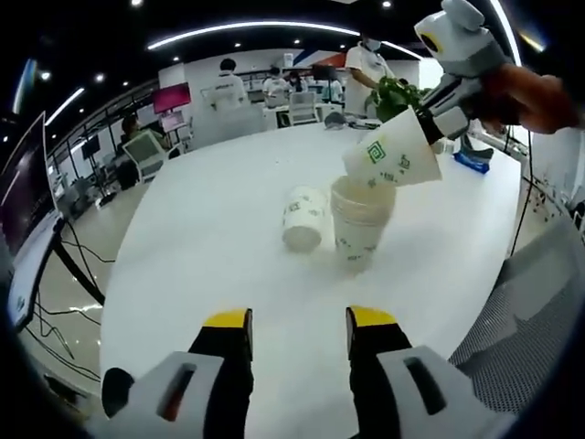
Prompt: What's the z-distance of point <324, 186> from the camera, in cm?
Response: Around 44.3 centimetres

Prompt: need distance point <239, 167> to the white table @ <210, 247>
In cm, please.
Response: Around 36.3 centimetres

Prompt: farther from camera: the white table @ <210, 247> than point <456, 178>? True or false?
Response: False

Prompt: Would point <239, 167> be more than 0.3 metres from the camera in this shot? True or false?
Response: True

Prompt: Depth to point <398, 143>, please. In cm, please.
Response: Around 14.2 centimetres

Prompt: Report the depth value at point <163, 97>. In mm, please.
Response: Around 1730 millimetres

